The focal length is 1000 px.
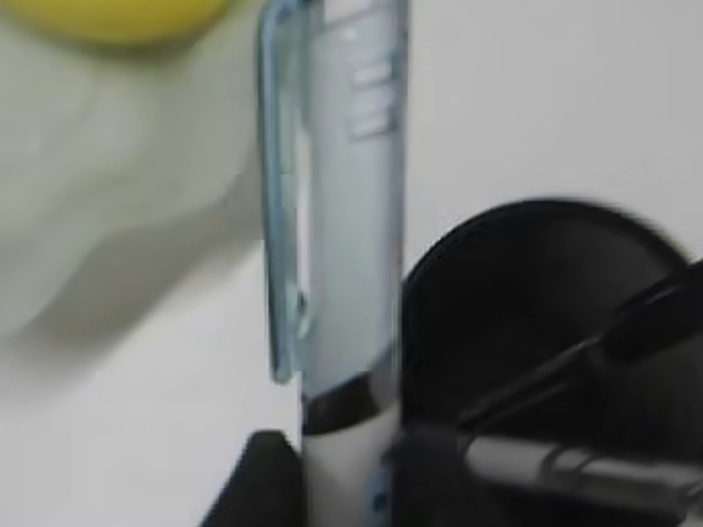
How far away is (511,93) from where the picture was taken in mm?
353

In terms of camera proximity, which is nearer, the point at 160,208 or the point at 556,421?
the point at 556,421

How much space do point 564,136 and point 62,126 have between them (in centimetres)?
17.0

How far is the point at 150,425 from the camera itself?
0.991 ft

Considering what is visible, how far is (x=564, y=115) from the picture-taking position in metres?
0.35

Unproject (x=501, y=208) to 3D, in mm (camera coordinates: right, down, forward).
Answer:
(35, -13, 234)

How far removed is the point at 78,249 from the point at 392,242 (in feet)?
0.66

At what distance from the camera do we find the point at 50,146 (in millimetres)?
335

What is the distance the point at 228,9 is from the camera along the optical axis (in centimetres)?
31.5

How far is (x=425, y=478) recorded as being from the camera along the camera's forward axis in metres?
0.10

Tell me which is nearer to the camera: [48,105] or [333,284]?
[333,284]

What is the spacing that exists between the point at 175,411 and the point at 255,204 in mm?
69

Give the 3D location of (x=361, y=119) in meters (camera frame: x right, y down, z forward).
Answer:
(0.001, -0.013, 0.093)

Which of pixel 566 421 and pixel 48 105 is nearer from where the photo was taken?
pixel 566 421

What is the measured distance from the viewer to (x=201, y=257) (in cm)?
31.3

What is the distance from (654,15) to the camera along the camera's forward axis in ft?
1.19

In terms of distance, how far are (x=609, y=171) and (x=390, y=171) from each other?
267mm

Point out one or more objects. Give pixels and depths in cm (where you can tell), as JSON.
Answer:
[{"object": "holder", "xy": [574, 382], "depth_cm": 26.0}, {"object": "clear pale-blue pen", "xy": [341, 236]}]
